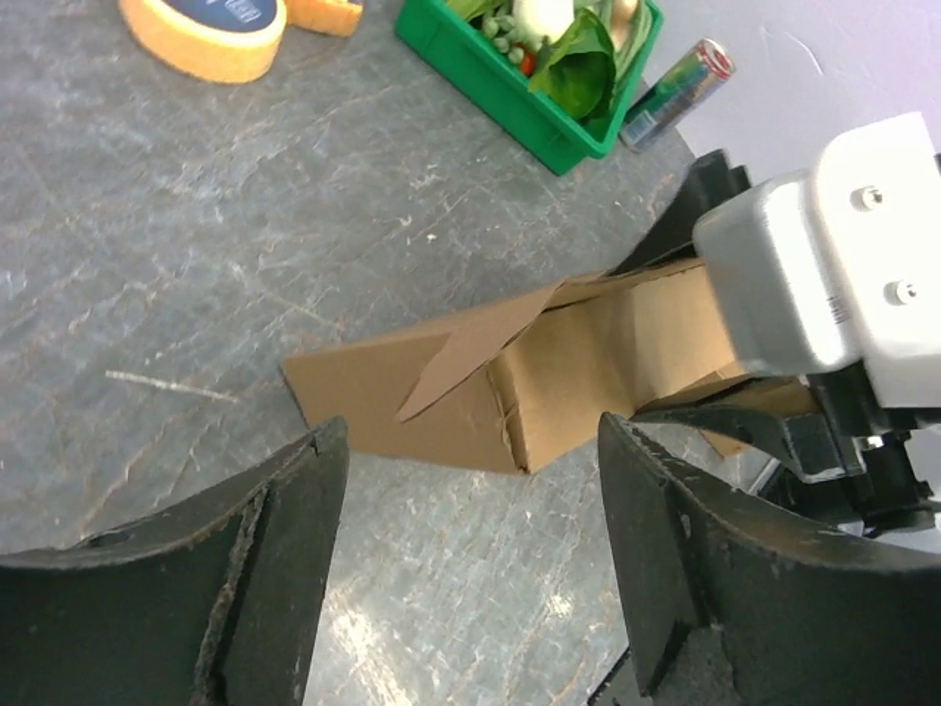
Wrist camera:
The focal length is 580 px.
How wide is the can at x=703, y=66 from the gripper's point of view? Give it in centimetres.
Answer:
Approximately 5 cm.
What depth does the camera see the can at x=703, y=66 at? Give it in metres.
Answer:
0.61 m or so.
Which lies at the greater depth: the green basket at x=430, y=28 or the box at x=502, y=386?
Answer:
Looks like the green basket.
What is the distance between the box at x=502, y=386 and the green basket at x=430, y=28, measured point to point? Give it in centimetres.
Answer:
Around 44 cm, point to point.
